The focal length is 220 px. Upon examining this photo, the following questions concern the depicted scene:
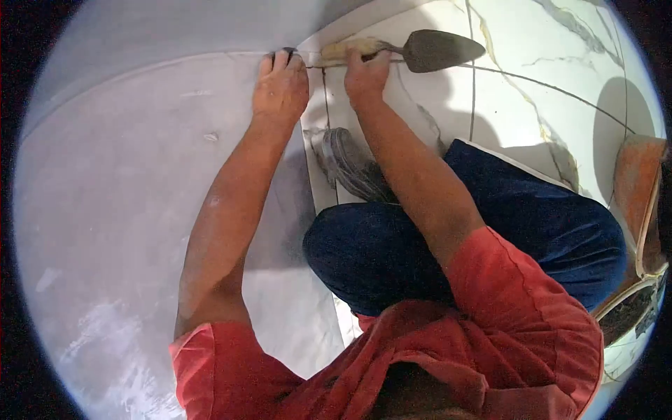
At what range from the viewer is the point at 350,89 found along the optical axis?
316mm

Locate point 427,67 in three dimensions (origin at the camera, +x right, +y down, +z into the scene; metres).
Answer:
(0.123, -0.210, 0.254)

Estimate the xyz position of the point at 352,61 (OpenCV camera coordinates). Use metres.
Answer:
(0.014, -0.248, 0.304)

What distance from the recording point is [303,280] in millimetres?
498

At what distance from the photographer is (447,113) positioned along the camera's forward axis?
13.41 inches

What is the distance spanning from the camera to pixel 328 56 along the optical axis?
35.9cm

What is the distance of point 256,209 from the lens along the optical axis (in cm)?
24.8

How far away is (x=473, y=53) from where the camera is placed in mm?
201

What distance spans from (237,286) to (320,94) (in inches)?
15.77

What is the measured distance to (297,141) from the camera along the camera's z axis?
39.9 cm

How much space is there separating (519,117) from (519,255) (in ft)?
0.881

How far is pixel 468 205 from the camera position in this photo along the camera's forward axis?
0.260 m

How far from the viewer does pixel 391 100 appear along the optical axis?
1.249ft

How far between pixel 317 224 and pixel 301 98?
21.2 centimetres

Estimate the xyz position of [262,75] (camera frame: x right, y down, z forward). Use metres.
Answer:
(-0.123, -0.199, 0.262)
